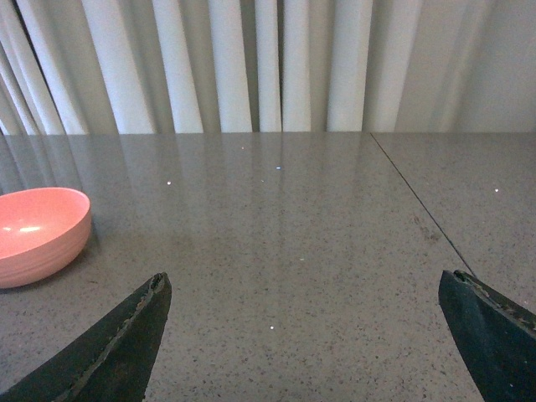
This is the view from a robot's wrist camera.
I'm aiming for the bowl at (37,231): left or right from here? Confirmed: left.
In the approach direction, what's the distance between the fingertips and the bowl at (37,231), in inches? About 9in along the axis.
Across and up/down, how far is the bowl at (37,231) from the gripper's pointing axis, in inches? It's 11in left and 6in down in the gripper's frame.
